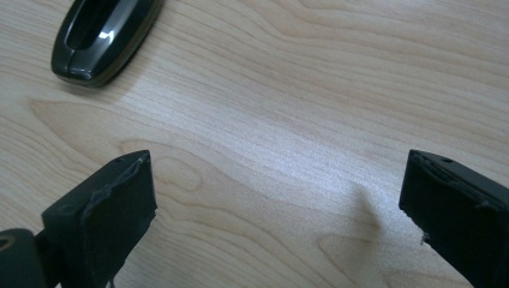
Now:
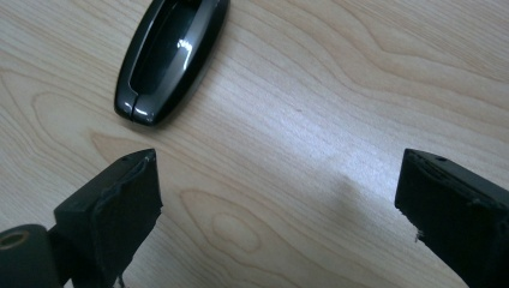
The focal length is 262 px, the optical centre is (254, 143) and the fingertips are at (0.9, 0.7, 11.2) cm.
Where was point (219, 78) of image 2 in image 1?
[159, 42]
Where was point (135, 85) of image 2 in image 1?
[70, 43]
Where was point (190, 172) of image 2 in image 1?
[130, 123]
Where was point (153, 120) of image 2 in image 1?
[90, 76]
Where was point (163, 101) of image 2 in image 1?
[100, 56]
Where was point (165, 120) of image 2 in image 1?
[103, 77]
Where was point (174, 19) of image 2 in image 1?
out of view
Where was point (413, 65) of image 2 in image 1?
[335, 16]
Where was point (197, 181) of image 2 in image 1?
[137, 131]
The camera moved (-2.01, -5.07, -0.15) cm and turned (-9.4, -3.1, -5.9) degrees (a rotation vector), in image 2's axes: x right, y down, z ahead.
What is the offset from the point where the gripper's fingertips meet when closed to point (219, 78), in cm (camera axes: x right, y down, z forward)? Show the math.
Same point in image 1: (159, 42)
Lens distortion: small
Without the rotation = (159, 42) rotated by (9.4, 3.1, 5.9) degrees = (181, -18)
Disparity in y = -18 - 78 = -96 px
Pixels from centre = -18 - 143 = -161 px
Depth = (focal length * move down - pixels from centre * move ahead) / disparity = (262 * (-5.07) - (-161) * (-0.15)) / (-96) = (-1328.34 - 24.15) / (-96) = -1352.49 / (-96) = 14.1 cm
Right of the camera = (x - centre x) * depth / focal length = (219 - 254) * 14.1 / 262 = -1.9 cm
Down from the camera = (y - centre y) * depth / focal length = (78 - 143) * 14.1 / 262 = -3.5 cm
Offset = (right, down, depth) - fingertips = (-1.9, -3.5, 14.1) - (0.9, 0.7, 11.2) = (-2.8, -4.2, 2.9) cm
If I closed now, would that point be between the fingertips? no
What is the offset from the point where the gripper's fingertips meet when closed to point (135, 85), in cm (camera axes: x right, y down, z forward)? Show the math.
Same point in image 1: (70, 43)
Lens distortion: small
Without the rotation = (70, 43) rotated by (9.4, 3.1, 5.9) degrees = (90, -24)
Disparity in y = -24 - 85 = -109 px
Pixels from centre = -24 - 143 = -167 px
Depth = (focal length * move down - pixels from centre * move ahead) / disparity = (262 * (-5.07) - (-167) * (-0.15)) / (-109) = (-1328.34 - 25.05) / (-109) = -1353.39 / (-109) = 12.4 cm
Right of the camera = (x - centre x) * depth / focal length = (135 - 254) * 12.4 / 262 = -5.6 cm
Down from the camera = (y - centre y) * depth / focal length = (85 - 143) * 12.4 / 262 = -2.7 cm
Offset = (right, down, depth) - fingertips = (-5.6, -2.7, 12.4) - (0.9, 0.7, 11.2) = (-6.5, -3.4, 1.2) cm
If I closed now, would that point be between the fingertips? no
